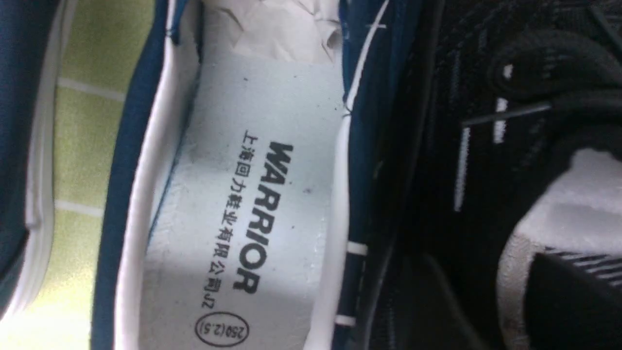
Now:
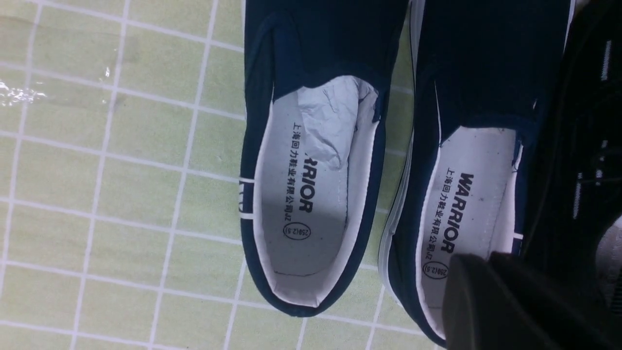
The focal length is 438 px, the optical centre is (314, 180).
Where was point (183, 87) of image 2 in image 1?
out of view
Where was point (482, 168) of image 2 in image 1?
[310, 134]
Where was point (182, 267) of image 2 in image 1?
out of view
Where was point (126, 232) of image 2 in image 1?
out of view
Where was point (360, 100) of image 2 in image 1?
out of view
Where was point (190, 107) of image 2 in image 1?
out of view
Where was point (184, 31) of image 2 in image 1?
out of view
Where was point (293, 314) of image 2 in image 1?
out of view
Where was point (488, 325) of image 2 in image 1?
on the gripper
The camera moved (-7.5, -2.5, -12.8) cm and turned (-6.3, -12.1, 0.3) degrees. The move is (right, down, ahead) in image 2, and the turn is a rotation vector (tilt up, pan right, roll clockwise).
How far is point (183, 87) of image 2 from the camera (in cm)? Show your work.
In image 1: out of view, so can't triangulate
Depth by eye ≈ 27.0 cm
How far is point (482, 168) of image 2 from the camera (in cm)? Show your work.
In image 1: (310, 134)
Lens distortion: small
With the camera's turn undone = (310, 134) rotated by (6.3, 12.1, -0.3) degrees = (404, 83)
Shift in y = 83 − 168 = -85 px
Pixels from centre = 83 − 180 = -97 px
Depth = (focal length × move down − pixels from centre × move ahead) / shift = (438 × (-2.5) − (-97) × (-12.8)) / (-85) = (-1095 − 1241.6) / (-85) = -2336.6 / (-85) = 27.5 cm
